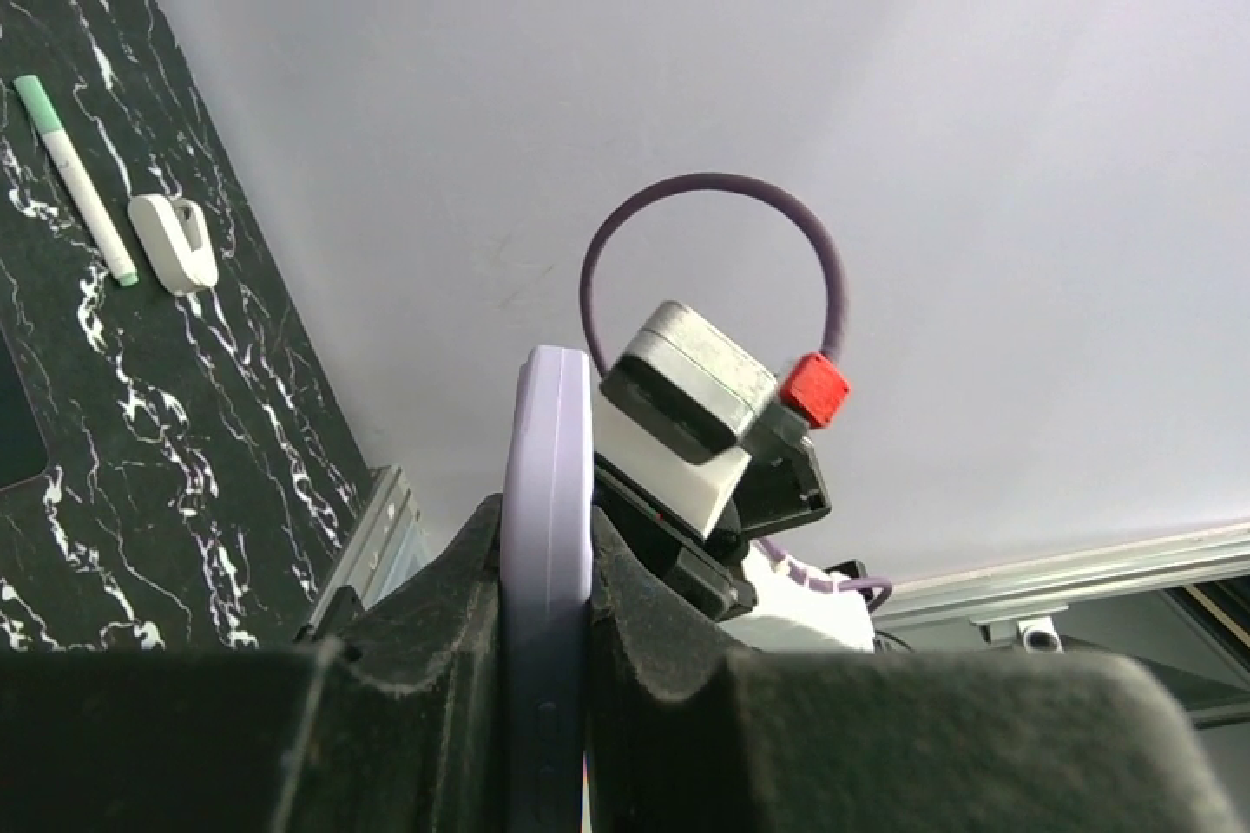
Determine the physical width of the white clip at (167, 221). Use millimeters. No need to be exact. ~43 mm.
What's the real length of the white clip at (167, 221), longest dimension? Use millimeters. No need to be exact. ~64 mm.
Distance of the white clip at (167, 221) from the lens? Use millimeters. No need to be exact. ~486 mm.
